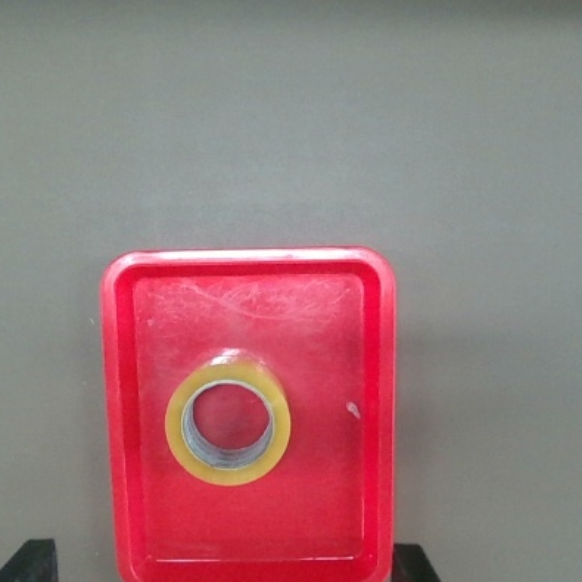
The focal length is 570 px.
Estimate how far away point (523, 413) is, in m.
0.553
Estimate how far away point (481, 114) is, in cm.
51.6
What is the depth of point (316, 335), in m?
0.542
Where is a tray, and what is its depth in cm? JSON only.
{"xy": [235, 532], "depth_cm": 57.1}
